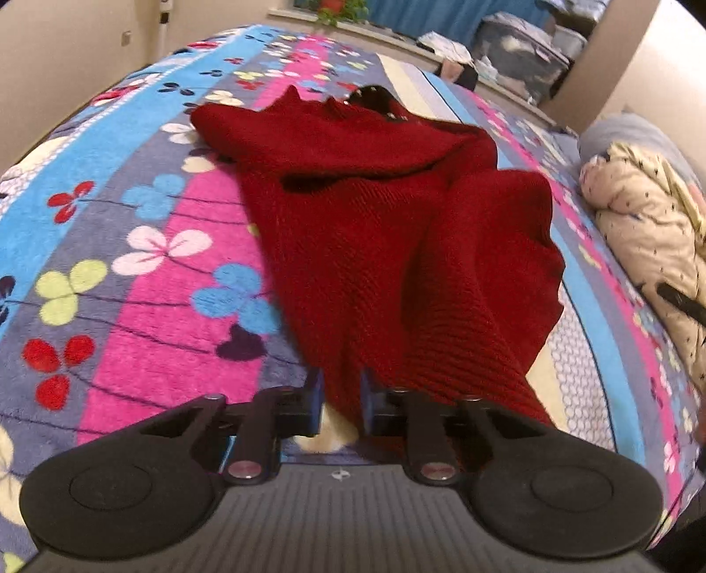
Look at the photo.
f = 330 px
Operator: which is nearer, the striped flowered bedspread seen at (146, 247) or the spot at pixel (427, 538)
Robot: The spot at pixel (427, 538) is in front.
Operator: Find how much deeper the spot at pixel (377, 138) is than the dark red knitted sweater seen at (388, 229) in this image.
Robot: The spot at pixel (377, 138) is 11.7cm farther back.
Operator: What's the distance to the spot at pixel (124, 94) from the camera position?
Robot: The depth is 39.8cm.
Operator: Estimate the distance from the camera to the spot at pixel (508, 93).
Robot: Around 166.1cm.
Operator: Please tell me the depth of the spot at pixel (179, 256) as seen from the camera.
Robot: Close to 25.4cm.
